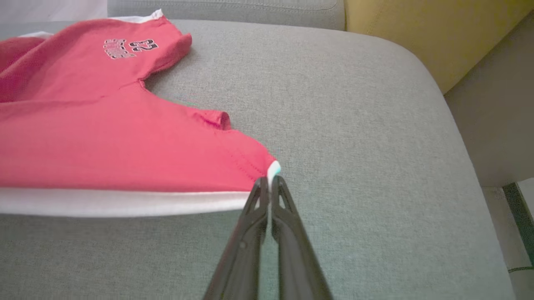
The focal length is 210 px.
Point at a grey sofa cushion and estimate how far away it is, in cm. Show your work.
Pixel: (319, 13)
Edges: (108, 15), (344, 15)
Size in the image = 344 - 108 = 236 px
True size: about 53.5 cm
Distance from the camera = focal length * true size / size in the image = 210 * 53.5 / 236 = 47.6 cm
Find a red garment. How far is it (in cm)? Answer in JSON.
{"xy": [95, 136], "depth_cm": 18.3}
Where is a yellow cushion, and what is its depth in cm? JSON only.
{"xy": [449, 30], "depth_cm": 38.3}
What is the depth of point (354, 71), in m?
0.281
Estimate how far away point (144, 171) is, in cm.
16.4
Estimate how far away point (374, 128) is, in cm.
23.8
